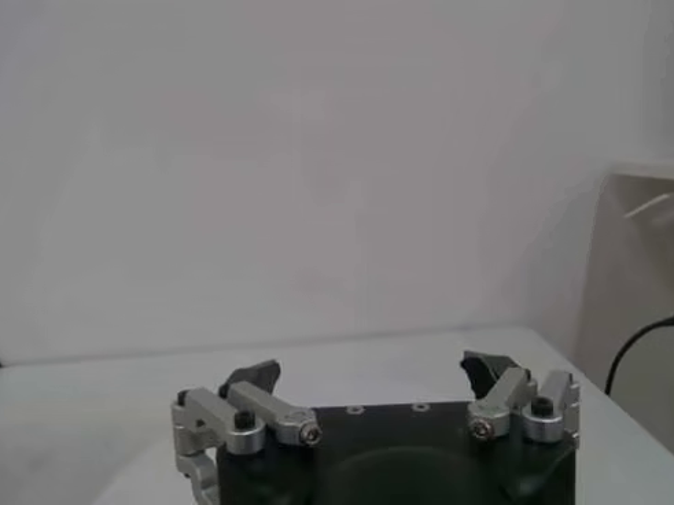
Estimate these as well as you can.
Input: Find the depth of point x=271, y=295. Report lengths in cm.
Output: Its depth is about 59.8 centimetres.
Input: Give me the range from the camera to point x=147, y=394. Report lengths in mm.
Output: 511 millimetres.
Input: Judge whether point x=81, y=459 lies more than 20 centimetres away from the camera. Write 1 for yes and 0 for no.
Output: 1
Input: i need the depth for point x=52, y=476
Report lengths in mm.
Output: Approximately 386 millimetres.
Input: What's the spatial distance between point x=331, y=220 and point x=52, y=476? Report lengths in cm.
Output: ~38.0 centimetres
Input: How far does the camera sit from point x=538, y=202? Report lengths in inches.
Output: It's roughly 22.4 inches from the lens.
